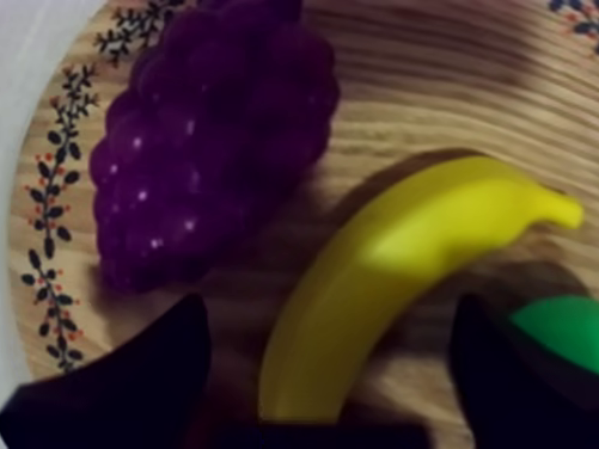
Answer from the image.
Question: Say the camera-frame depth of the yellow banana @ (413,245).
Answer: 5.1in

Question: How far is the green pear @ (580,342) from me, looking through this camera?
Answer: 4.4in

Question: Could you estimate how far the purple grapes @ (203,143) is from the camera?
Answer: 4.7in

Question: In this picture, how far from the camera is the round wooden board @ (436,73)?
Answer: 6.0in

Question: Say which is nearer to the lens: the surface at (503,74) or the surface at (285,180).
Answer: the surface at (285,180)

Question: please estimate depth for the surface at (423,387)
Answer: 6.6in

